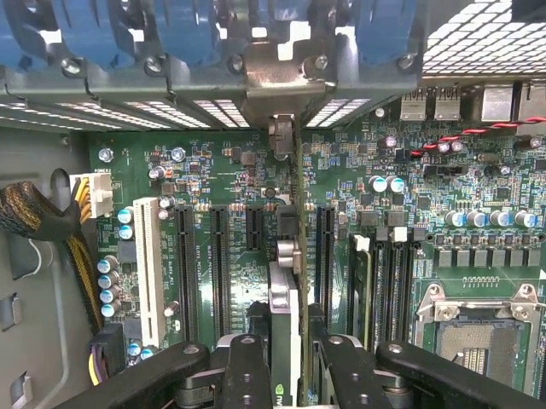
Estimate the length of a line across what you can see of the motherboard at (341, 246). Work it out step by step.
True size ≈ 26.2 cm
Edges: (97, 227), (540, 262)
Size in pixels = sqrt((540 - 97)^2 + (262 - 227)^2) = 444 px
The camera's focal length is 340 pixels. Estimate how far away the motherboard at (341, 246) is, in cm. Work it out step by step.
Distance from the camera = focal length * true size / size in pixels = 340 * 26.2 / 444 = 20.1 cm
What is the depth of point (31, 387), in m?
0.158
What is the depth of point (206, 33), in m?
0.069
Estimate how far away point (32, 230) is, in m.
0.132
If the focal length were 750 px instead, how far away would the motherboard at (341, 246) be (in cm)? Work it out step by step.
Distance from the camera = focal length * true size / size in pixels = 750 * 26.2 / 444 = 44.3 cm
